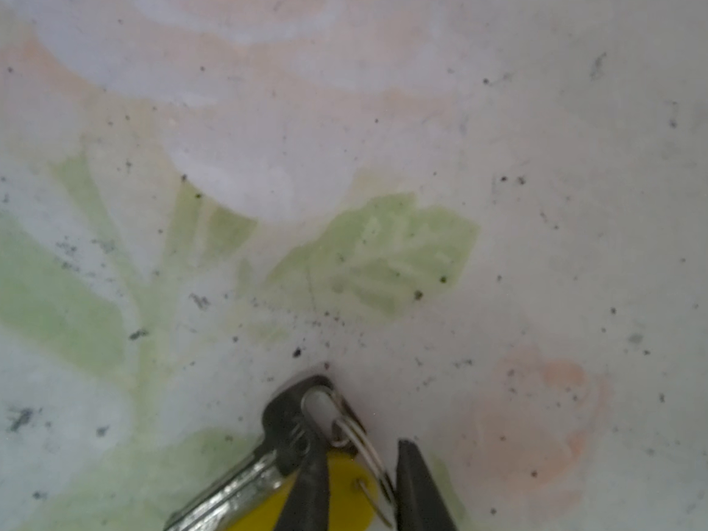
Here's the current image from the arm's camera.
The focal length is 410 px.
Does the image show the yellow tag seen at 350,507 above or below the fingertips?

Below.

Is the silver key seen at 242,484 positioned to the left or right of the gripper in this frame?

Left.

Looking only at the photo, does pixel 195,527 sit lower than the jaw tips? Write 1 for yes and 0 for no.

1.

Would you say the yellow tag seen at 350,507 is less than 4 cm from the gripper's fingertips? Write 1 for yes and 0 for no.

1

